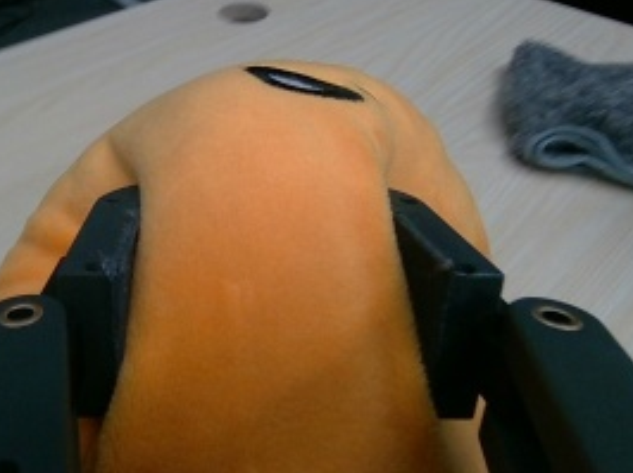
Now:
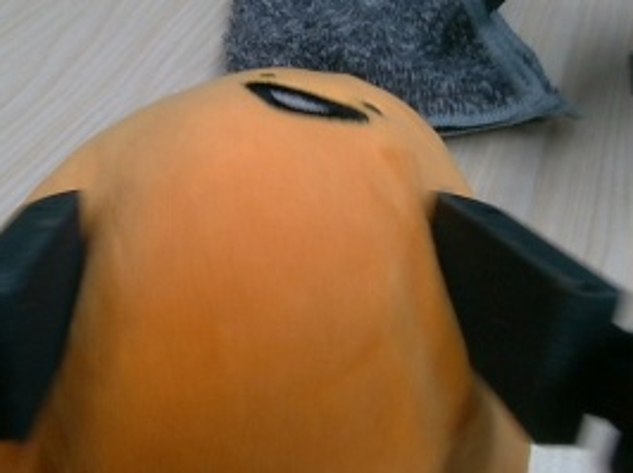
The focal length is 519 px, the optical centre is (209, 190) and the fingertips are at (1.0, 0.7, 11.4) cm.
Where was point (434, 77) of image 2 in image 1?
out of view
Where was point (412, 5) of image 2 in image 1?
out of view
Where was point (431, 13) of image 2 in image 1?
out of view
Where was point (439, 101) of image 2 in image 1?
out of view
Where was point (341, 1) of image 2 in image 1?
[605, 83]
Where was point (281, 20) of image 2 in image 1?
[556, 87]
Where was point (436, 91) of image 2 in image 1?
out of view
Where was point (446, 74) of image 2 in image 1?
out of view
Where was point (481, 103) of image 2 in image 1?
out of view
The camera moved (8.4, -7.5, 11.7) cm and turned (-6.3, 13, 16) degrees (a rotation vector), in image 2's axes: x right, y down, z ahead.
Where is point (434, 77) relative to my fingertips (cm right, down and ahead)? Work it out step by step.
Same point in image 1: out of view, so can't triangulate
Depth by eye ≈ 22.5 cm
Right of the camera = (x − centre x) × depth ÷ focal length = (434 − 209) × 22.5 ÷ 519 = 9.8 cm
Down from the camera = (y − centre y) × depth ÷ focal length = (77 − 190) × 22.5 ÷ 519 = -4.9 cm
Offset = (right, down, depth) − fingertips = (9.8, -4.9, 22.5) − (1.0, 0.7, 11.4) = (8.8, -5.6, 11.1) cm
Would the fingertips close on that exact spot? no
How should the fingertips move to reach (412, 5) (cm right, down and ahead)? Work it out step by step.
Same point in image 1: out of view, so can't triangulate
Depth by eye ≈ 26.5 cm
Right of the camera = (x − centre x) × depth ÷ focal length = (412 − 209) × 26.5 ÷ 519 = 10.4 cm
Down from the camera = (y − centre y) × depth ÷ focal length = (5 − 190) × 26.5 ÷ 519 = -9.4 cm
Offset = (right, down, depth) − fingertips = (10.4, -9.4, 26.5) − (1.0, 0.7, 11.4) = (9.4, -10.1, 15.1) cm
Would the fingertips close on that exact spot? no
